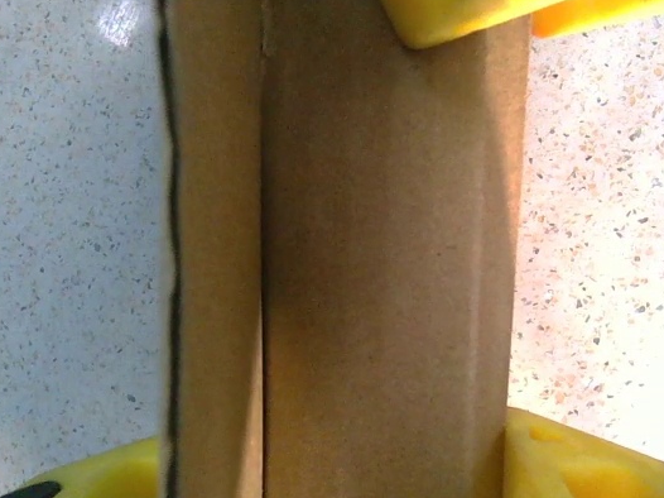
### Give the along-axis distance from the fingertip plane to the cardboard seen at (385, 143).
About 0.4 inches along the axis.

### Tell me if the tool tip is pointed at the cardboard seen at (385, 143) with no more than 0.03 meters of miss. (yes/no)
no

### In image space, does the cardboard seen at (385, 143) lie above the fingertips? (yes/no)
Yes.

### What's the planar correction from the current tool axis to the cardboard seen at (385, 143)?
Go 0.1 inches right and 2.1 inches up.

